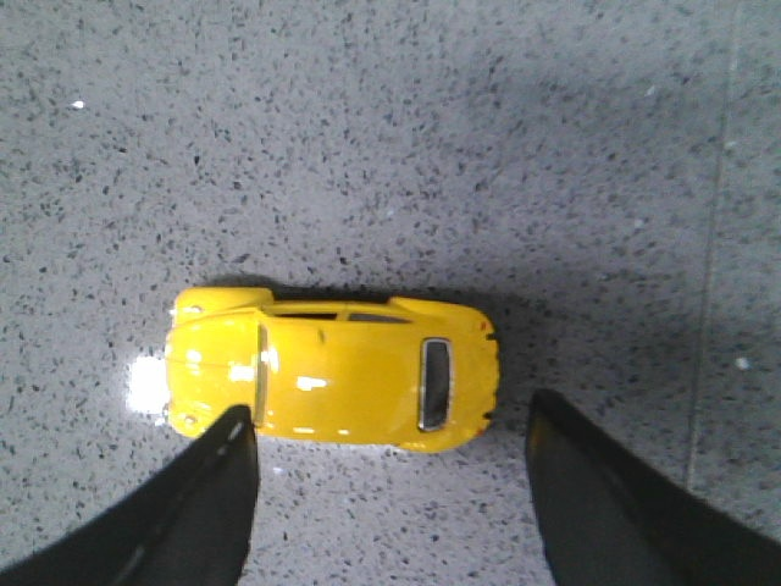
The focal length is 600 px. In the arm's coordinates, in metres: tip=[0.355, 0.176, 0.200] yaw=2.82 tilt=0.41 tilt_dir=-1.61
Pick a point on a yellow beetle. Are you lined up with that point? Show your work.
Yellow beetle: at (399, 371)
Spot straight below the gripper: (423, 398)
Gap right in the image ≈ -0.006 m
Gap up in the image ≈ 0.009 m
Image right, in the arm's axes = (cos(yaw), sin(yaw)) = (cos(2.82), sin(2.82)) = (-0.949, 0.316)
Image up, in the arm's axes = (-sin(yaw), cos(yaw)) = (-0.316, -0.949)
Move = gap right · image right + gap up · image up = -0.006 · (-0.949, 0.316) + 0.009 · (-0.316, -0.949) = (0.003, -0.010) m
Target = tip + move = (0.355, 0.176) + (0.003, -0.010) = (0.358, 0.166) m
Distance to move = √(0.003² + (-0.010)²) = 0.010 m
Lined up (within 0.02 m)? 0.010 < 0.02, so yes
